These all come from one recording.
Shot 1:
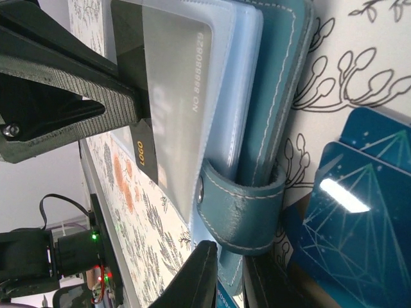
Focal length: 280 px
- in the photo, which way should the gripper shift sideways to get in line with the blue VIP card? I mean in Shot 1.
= right
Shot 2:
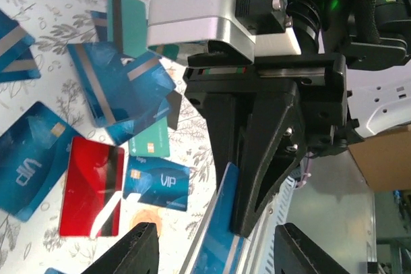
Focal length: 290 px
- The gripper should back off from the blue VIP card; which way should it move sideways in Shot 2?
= right
